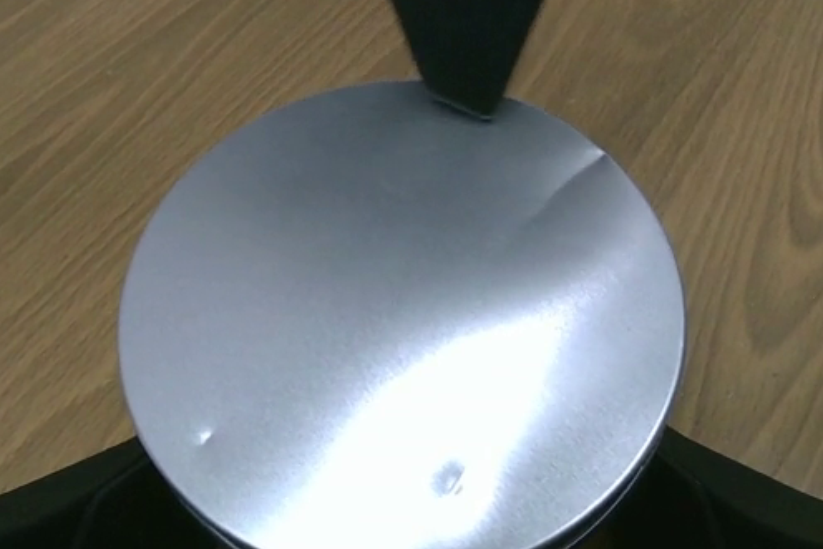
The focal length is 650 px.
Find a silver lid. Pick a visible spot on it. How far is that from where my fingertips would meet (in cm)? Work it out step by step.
Where the fingertips would meet: at (414, 403), depth ≈ 14.9 cm
Silver lid: at (402, 334), depth ≈ 8.9 cm
Ahead = object depth − fingertip depth = 8.9 − 14.9 = -6.0 cm
Right of the fingertips ≈ 0.1 cm
Down from the fingertips ≈ -1.7 cm
Straight-line distance = √(ahead² + right² + down²) = √((-6.0)² + 0.1² + (-1.7)²) = 6.2 cm
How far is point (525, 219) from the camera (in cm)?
9.8
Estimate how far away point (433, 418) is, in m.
0.084
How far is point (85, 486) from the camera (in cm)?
8.9
